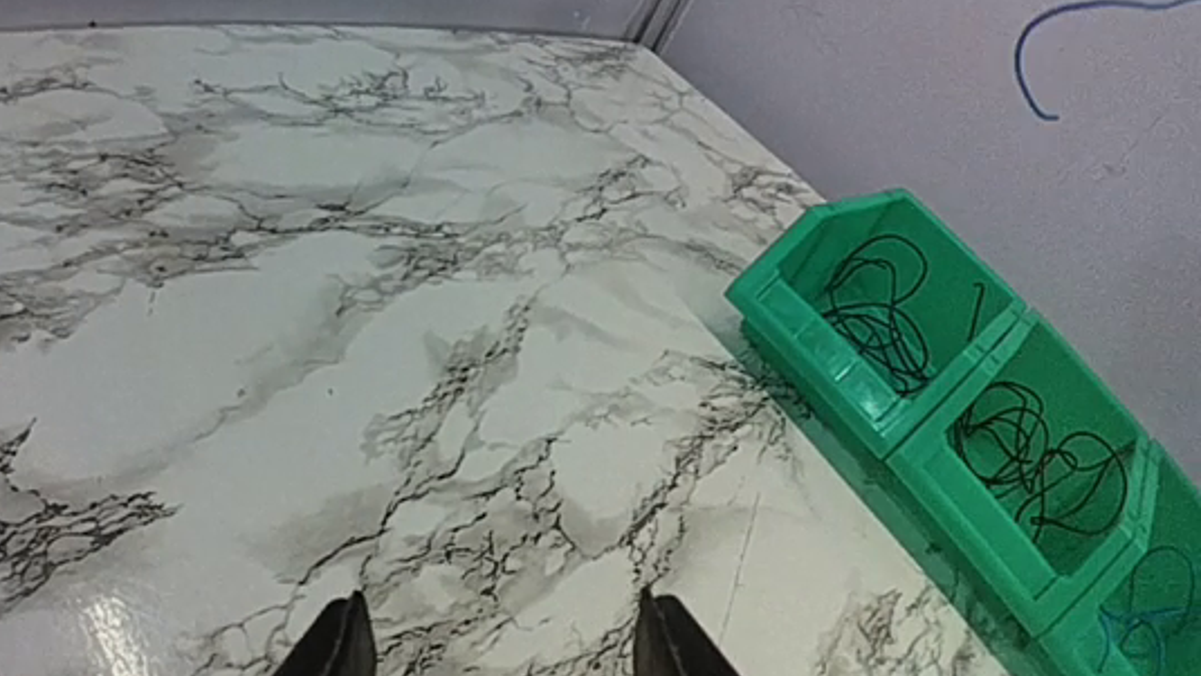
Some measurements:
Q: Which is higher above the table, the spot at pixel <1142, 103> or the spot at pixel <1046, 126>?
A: The spot at pixel <1142, 103>
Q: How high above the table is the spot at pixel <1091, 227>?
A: 12.3 centimetres
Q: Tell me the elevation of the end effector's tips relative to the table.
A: 13.0 centimetres
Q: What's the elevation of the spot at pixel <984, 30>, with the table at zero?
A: 19.2 centimetres
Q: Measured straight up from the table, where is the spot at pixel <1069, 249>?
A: 9.7 centimetres
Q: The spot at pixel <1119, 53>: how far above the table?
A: 24.6 centimetres
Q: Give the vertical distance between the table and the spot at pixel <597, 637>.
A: 0.0 centimetres
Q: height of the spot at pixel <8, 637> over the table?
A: 0.0 centimetres
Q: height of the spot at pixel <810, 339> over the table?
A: 3.6 centimetres
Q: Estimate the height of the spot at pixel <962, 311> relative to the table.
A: 4.9 centimetres
